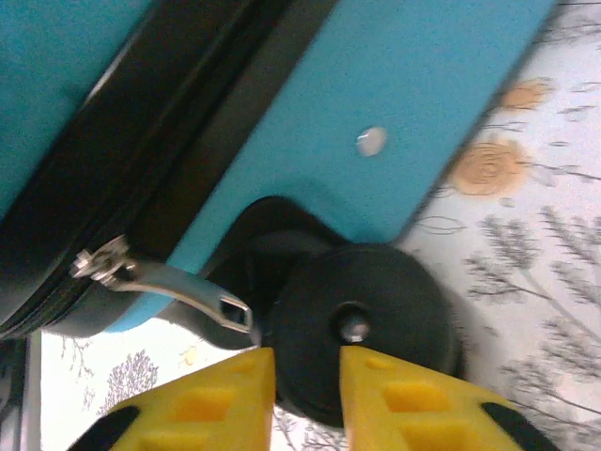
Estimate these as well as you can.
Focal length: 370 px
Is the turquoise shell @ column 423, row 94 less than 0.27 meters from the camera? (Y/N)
Y
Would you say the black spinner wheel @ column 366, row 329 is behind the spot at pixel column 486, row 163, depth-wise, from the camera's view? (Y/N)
N
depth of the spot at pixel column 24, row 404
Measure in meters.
0.307 meters
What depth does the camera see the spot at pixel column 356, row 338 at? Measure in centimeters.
10.9 centimeters
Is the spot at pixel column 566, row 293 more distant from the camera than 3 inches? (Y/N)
Y
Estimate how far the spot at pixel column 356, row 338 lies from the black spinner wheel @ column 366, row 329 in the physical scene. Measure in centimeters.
0.4 centimeters
